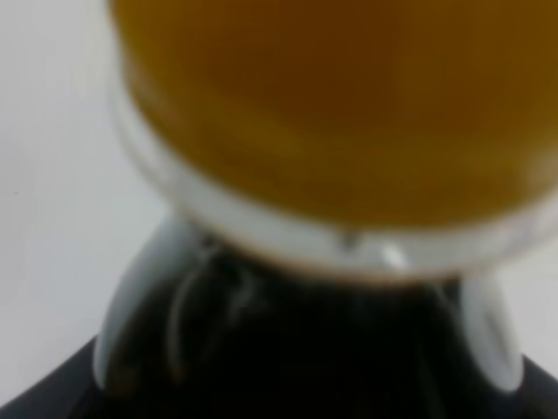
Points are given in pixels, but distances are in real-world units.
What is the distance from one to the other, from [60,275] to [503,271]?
24.2 cm

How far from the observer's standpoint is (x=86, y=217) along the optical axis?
306 mm

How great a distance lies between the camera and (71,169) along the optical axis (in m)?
0.320

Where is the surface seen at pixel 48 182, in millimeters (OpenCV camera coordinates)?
(-136, -18, 316)

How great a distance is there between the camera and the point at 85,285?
0.282 metres

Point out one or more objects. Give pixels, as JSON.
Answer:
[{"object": "bottle", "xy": [304, 350]}]

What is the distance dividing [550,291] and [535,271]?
0.013 metres

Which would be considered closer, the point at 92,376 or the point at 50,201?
the point at 92,376

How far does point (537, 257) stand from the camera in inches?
11.80

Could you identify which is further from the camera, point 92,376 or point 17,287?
point 17,287

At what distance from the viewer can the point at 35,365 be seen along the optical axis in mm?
88

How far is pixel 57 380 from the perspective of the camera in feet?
0.295

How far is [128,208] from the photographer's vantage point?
311mm

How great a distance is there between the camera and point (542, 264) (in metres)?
0.297

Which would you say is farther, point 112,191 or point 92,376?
point 112,191

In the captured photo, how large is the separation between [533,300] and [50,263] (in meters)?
0.261

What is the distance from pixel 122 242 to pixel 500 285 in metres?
0.211

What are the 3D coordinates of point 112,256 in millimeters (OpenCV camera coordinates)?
(-91, 24, 293)
